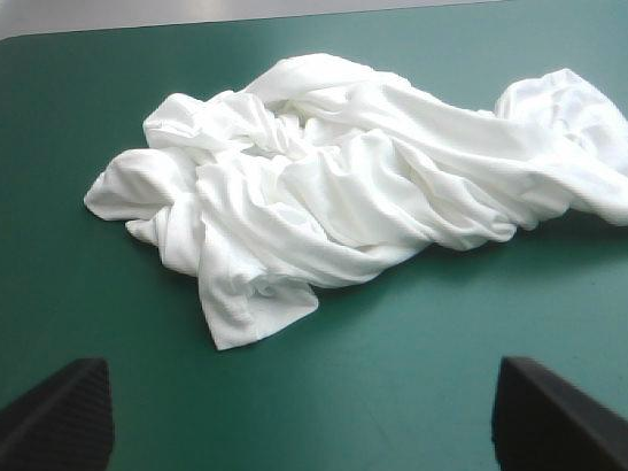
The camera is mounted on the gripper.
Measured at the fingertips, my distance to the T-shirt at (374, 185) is 22.6 cm.
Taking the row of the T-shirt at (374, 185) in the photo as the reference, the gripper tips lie below it.
